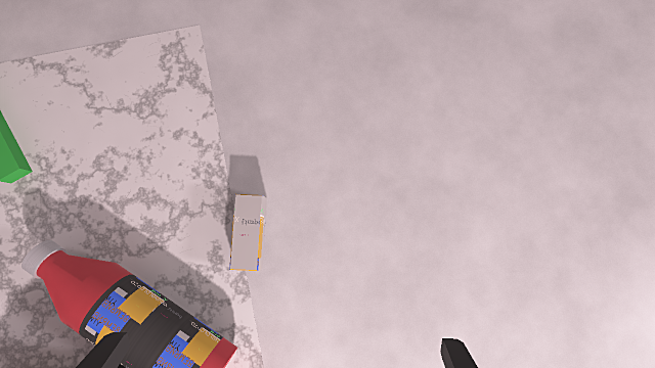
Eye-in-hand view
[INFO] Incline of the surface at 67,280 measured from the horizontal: 27°
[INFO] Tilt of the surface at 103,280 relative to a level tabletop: 45°
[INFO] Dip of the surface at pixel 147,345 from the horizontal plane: 7°
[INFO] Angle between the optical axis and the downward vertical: 8°
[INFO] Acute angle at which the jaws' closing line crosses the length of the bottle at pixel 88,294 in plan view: 32°
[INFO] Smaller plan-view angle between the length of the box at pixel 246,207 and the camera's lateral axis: 87°
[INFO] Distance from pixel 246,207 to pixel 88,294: 137 mm
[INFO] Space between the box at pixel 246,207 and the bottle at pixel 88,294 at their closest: 49 mm
